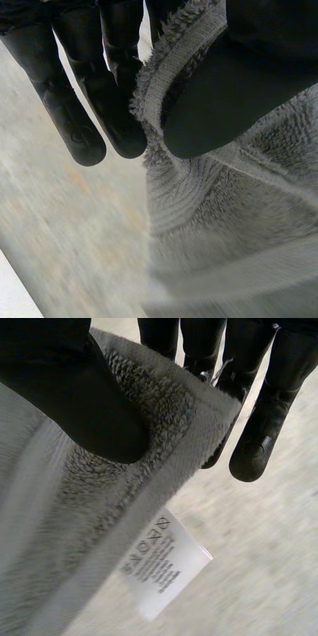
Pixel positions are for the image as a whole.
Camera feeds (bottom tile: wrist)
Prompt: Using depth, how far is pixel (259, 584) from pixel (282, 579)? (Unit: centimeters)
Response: Best guess: 5.2 cm.

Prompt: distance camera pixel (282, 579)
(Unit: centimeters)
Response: Approximately 54.7 cm.

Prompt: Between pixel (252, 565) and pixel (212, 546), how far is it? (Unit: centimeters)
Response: My estimate is 9.4 cm.

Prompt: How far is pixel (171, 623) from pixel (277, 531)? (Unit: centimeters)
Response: My estimate is 29.6 cm.

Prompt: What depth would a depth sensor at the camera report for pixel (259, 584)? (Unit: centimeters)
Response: 54.1 cm, roughly.

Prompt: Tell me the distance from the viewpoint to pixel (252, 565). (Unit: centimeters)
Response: 55.0 cm.

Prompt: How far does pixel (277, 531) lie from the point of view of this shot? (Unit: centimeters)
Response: 57.3 cm.

